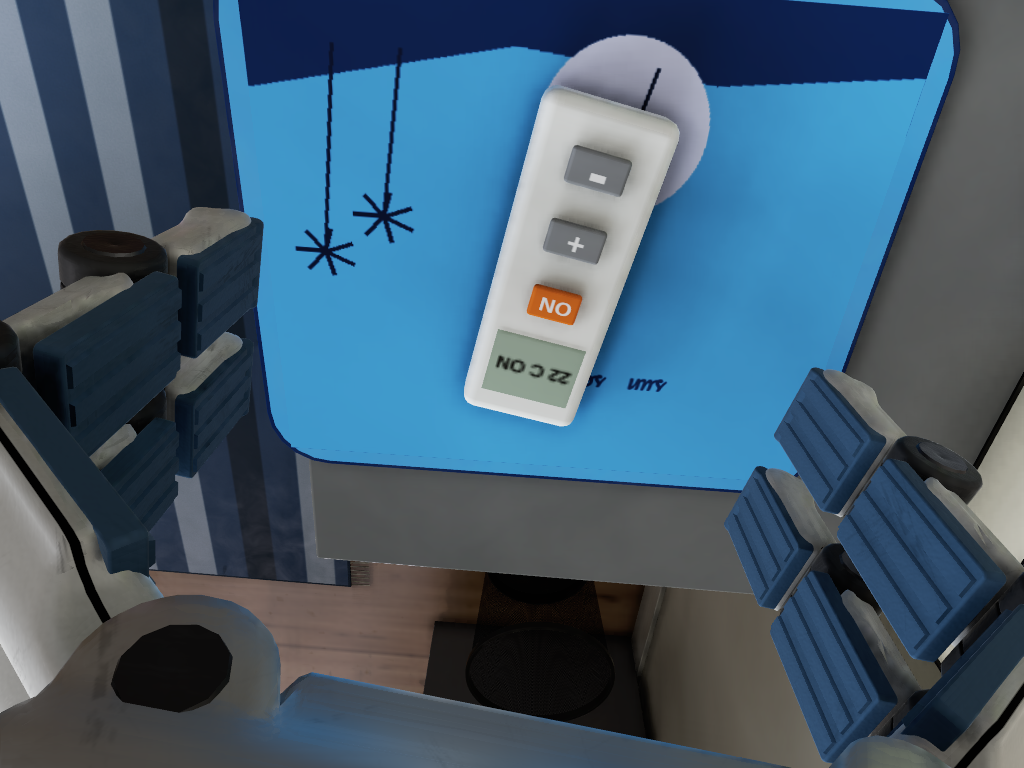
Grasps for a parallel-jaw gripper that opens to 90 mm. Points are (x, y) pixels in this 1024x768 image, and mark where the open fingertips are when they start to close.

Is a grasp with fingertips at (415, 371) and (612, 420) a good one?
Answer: No

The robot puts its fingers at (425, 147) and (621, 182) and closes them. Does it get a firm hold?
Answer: No

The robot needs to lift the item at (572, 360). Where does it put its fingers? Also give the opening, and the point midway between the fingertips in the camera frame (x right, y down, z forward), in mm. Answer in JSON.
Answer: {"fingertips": [[468, 243], [644, 290]], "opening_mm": 68, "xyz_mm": [17, -43, 240]}

